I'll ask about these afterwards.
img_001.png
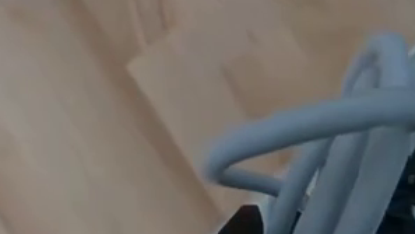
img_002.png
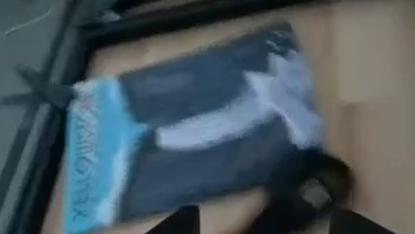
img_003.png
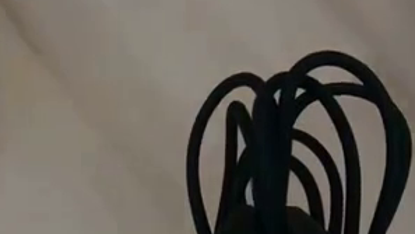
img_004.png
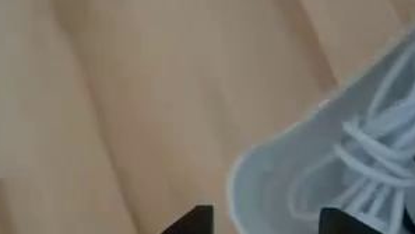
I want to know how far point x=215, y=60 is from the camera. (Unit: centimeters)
27
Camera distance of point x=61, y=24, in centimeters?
29
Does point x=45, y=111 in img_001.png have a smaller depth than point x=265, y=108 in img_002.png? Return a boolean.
true
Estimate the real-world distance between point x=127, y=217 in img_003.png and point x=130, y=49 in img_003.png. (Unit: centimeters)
9
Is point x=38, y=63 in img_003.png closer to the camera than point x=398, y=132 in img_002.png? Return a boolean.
true
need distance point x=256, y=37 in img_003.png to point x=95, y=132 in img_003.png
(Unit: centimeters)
10
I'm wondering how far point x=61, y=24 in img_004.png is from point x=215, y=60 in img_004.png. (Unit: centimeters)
10
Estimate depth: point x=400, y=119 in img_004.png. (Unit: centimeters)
20
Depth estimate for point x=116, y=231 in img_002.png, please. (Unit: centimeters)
35
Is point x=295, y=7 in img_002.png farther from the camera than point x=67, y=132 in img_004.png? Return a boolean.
true
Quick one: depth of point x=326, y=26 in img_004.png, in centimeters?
26
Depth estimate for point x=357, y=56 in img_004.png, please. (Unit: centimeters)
25
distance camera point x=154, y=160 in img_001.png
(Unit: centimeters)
28
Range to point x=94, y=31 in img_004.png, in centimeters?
28
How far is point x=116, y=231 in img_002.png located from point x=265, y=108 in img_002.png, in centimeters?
15
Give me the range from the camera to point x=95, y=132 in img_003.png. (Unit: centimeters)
24
